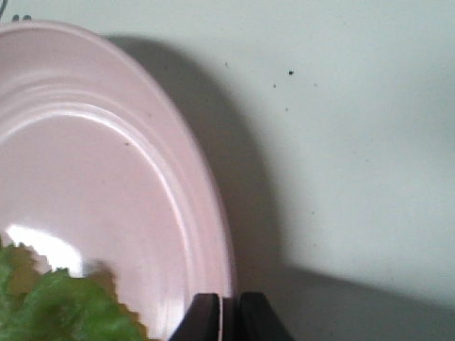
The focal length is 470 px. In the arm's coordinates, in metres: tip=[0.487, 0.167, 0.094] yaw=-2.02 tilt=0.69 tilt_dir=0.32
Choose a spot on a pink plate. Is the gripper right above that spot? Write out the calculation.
Pink plate: pixel (62, 151)
Spot straight below the gripper: (231, 328)
Offset right in the picture ≈ -0.085 m
Offset up in the picture ≈ 0.059 m
Picture right, in the arm's axes = (cos(yaw), sin(yaw)) = (cos(-2.02), sin(-2.02)) = (-0.434, -0.901)
Picture up, in the arm's axes = (-sin(yaw), cos(yaw)) = (0.901, -0.434)
Move = offset right · picture right + offset up · picture up = -0.085 · (-0.434, -0.901) + 0.059 · (0.901, -0.434) = (0.090, 0.051) m
Goal = tip + move = (0.487, 0.167) + (0.090, 0.051) = (0.577, 0.218) m
Length of the move = √(0.090² + 0.051²) = 0.103 m
Lined up (within 0.02 m)? 0.103 ≥ 0.02, so no
